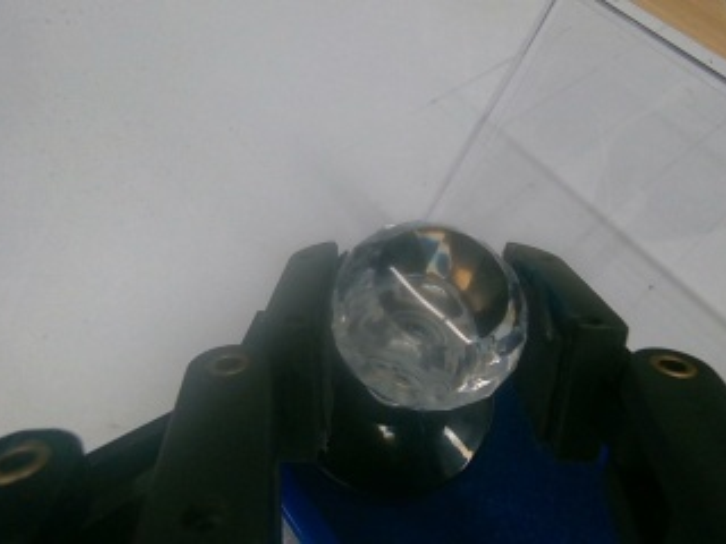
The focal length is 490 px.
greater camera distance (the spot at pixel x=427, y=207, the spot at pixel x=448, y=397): The spot at pixel x=427, y=207.
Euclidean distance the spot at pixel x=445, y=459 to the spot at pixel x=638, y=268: 12.5 centimetres.
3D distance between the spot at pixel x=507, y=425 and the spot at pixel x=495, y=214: 8.8 centimetres.
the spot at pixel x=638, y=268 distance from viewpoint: 18.2 centimetres.
